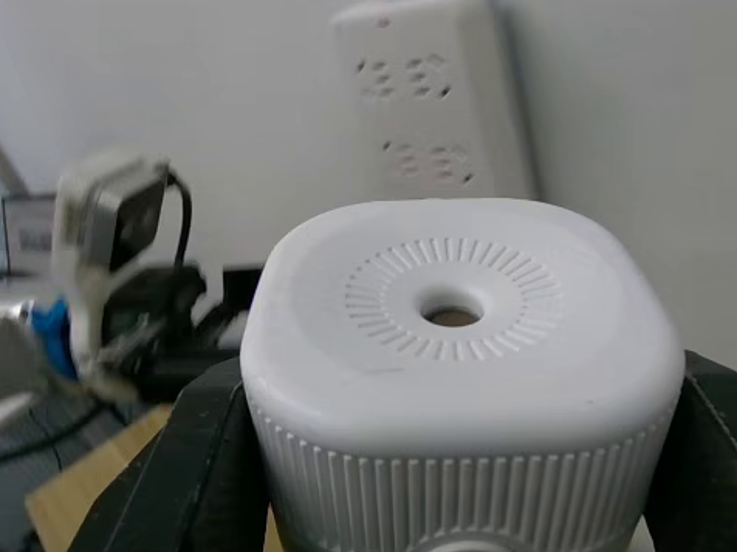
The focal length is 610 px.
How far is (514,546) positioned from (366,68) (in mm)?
241

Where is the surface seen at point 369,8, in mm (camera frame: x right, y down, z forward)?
(1, -111, 254)

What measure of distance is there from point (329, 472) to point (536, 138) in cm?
23.3

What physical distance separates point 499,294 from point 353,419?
3.1 centimetres

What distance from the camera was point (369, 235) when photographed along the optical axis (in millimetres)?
97

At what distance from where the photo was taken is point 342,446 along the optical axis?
0.210 feet

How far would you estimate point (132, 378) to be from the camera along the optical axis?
0.272m

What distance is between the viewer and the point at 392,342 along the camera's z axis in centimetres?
7.4

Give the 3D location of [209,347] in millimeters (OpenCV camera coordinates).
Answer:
(-71, 33, 276)

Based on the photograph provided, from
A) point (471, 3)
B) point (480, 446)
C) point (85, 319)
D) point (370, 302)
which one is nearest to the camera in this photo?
point (480, 446)

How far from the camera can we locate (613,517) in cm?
7.0

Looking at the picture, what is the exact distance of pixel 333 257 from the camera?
0.092 metres

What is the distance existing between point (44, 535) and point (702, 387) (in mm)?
645

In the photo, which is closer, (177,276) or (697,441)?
(697,441)

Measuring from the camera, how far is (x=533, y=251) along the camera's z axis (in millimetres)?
92

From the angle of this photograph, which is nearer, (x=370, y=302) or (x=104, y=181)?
(x=370, y=302)

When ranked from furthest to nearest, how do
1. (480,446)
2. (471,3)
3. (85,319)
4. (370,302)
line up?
(85,319)
(471,3)
(370,302)
(480,446)

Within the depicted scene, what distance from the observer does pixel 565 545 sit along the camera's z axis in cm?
6.9

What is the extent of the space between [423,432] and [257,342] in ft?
0.080

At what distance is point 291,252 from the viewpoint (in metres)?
0.092

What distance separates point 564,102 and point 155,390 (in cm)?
21.4

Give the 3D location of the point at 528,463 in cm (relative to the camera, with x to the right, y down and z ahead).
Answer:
(1.7, 2.0, 6.3)

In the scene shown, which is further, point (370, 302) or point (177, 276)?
point (177, 276)
